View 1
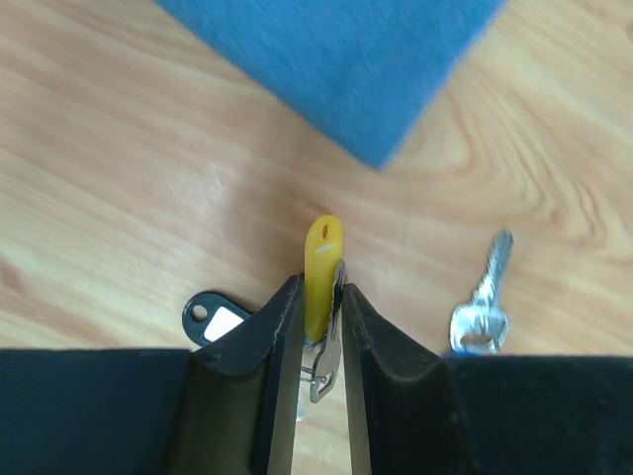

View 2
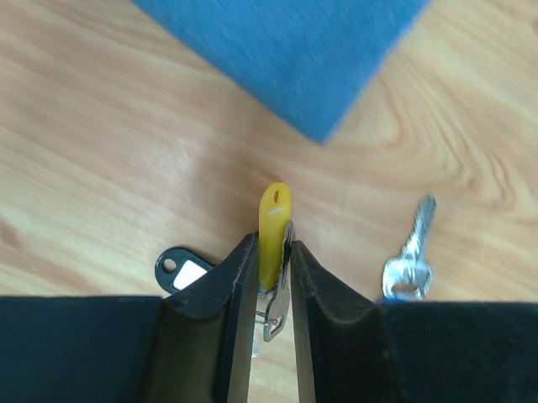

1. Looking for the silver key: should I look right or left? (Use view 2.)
Right
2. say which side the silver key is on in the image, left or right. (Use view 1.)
Right
